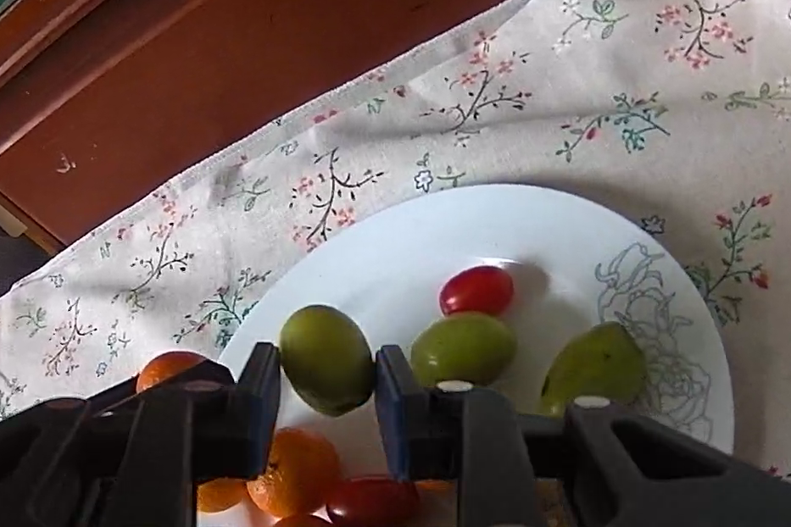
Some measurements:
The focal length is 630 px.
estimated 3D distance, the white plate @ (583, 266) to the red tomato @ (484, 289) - 3.6 centimetres
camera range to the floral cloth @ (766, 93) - 20.4 centimetres
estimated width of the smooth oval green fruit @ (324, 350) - 2.0 centimetres
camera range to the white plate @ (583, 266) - 20.5 centimetres
